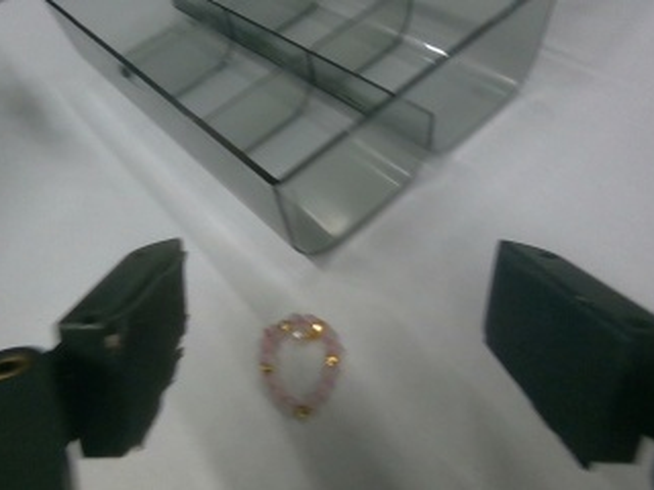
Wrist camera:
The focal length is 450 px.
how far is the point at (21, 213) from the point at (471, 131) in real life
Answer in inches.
around 7.5 in
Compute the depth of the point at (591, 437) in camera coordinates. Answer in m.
around 0.071 m
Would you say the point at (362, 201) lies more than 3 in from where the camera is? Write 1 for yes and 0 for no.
1
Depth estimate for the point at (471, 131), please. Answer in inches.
around 6.9 in
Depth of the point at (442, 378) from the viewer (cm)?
around 12.6 cm
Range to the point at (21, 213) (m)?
around 0.182 m
